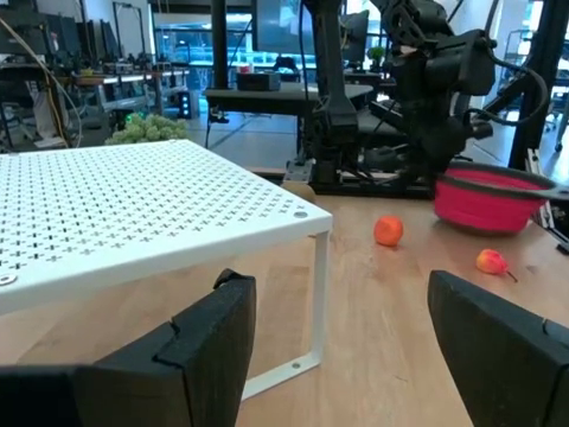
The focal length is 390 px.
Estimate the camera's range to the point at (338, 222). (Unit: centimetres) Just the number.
62.0

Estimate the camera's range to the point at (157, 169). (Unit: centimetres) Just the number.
39.2

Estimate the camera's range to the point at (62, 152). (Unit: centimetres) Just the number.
45.0

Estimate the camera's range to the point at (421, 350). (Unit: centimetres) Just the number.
34.0

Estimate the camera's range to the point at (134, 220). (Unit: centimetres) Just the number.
26.5

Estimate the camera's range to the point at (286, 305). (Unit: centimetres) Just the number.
40.9

